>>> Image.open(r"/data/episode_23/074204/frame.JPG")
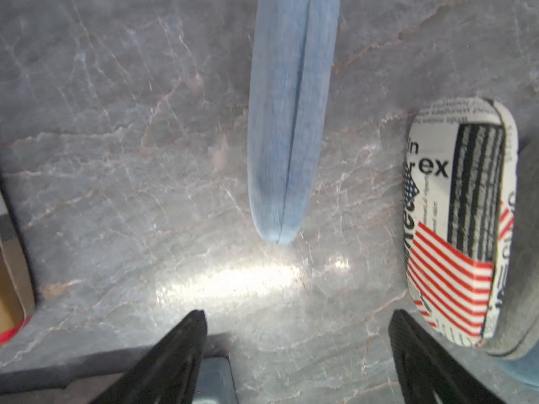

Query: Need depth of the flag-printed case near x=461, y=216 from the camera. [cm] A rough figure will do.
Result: 14
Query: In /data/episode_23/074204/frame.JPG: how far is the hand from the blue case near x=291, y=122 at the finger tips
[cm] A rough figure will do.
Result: 8
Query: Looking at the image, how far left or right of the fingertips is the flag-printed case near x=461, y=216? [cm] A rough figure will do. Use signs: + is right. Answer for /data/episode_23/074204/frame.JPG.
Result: 10
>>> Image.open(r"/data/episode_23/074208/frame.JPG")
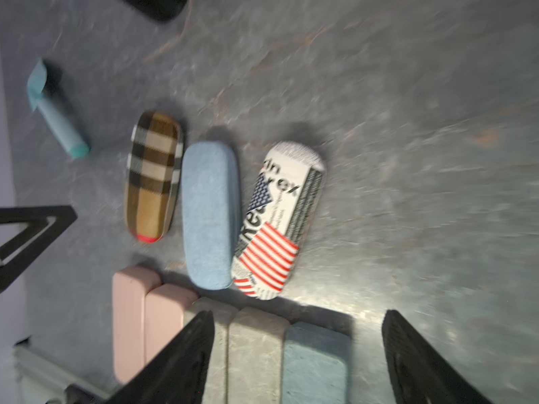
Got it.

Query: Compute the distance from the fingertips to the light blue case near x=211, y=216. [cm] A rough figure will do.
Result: 18
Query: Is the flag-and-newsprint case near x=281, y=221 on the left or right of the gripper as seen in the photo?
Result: left
